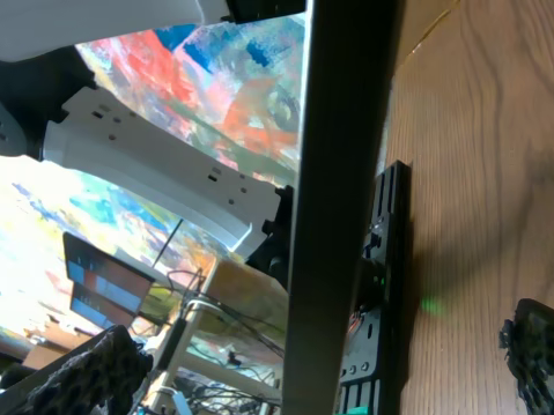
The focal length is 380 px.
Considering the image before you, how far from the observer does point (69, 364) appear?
7.6cm

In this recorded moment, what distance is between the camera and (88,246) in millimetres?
1547

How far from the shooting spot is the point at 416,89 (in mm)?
622

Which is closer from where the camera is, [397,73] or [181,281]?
[397,73]

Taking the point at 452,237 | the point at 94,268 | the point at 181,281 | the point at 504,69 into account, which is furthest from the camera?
the point at 181,281

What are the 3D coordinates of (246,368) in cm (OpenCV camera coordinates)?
(-14.2, 78.3, 184.3)

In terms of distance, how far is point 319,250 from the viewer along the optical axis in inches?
2.81

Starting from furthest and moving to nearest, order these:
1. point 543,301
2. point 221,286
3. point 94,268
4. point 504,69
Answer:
1. point 94,268
2. point 221,286
3. point 504,69
4. point 543,301

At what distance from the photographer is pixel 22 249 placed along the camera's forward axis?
205.6cm

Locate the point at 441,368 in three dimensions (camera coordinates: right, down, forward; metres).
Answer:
(0.137, 0.134, 0.300)

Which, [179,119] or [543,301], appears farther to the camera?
[179,119]

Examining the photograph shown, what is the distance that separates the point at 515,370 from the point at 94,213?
172.1 cm

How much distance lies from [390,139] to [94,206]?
1.328 m

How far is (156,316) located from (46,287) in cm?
85.9

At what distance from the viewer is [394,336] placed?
0.357 m

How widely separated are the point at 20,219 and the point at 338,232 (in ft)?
6.956

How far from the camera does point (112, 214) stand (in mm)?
1574

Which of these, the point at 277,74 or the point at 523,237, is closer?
the point at 523,237

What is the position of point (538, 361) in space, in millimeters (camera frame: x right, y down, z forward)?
(56, 33, 75)

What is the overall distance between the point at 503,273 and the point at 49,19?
0.363 metres

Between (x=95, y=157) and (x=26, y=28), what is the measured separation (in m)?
0.098

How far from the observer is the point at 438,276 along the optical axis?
0.354 meters

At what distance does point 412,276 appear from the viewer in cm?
39.3
